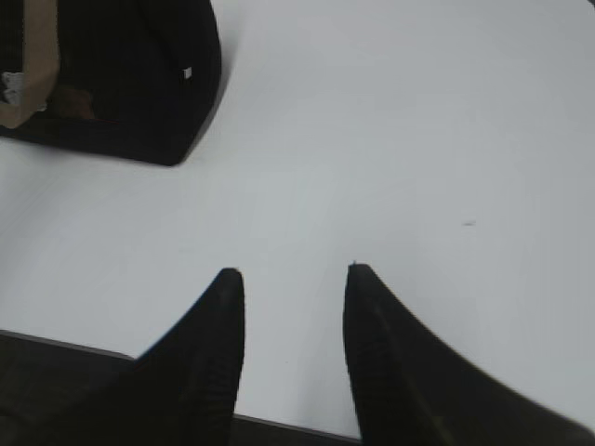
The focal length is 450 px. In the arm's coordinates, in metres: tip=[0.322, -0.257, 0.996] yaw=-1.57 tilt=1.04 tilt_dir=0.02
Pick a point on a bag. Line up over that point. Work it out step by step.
Bag: at (140, 83)
Going straight down, the gripper lands at: (300, 433)
Offset right in the image ≈ -0.123 m
Offset up in the image ≈ 0.245 m
Image right, in the arm's axes = (cos(yaw), sin(yaw)) = (cos(-1.57), sin(-1.57)) = (0.001, -1.000)
Image up, in the arm's axes = (-sin(yaw), cos(yaw)) = (1.000, 0.001)
Move = offset right · image right + offset up · image up = -0.123 · (0.001, -1.000) + 0.245 · (1.000, 0.001) = (0.245, 0.123) m
New position = tip + move = (0.322, -0.257) + (0.245, 0.123) = (0.567, -0.134) m
Distance to move = √(0.245² + 0.123²) = 0.274 m
Already lined up (within 0.02 m)? 0.274 ≥ 0.02, so no
